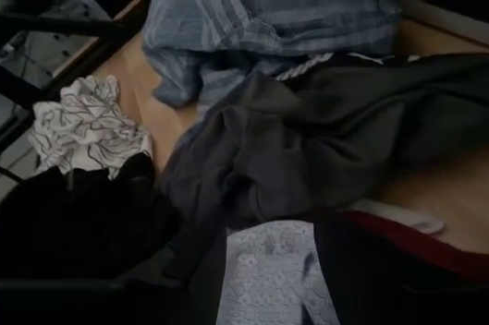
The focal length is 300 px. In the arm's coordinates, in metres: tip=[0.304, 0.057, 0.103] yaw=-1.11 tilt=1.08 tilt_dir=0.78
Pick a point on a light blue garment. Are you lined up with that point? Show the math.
Light blue garment: pixel (267, 271)
Spot straight below the gripper: (349, 288)
Gap right in the picture ≈ -0.031 m
Gap up in the picture ≈ 0.001 m
Picture right, in the arm's axes = (cos(yaw), sin(yaw)) = (cos(-1.11), sin(-1.11)) = (0.445, -0.896)
Picture up, in the arm's axes = (-sin(yaw), cos(yaw)) = (0.896, 0.445)
Move = gap right × picture right + gap up × picture up = -0.031 × (0.445, -0.896) + 0.001 × (0.896, 0.445) = (-0.013, 0.028) m
Target = tip + move = (0.304, 0.057) + (-0.013, 0.028) = (0.291, 0.085) m
Length of the move = √((-0.013)² + 0.028²) = 0.031 m
Lined up (within 0.02 m)? 0.031 ≥ 0.02, so no
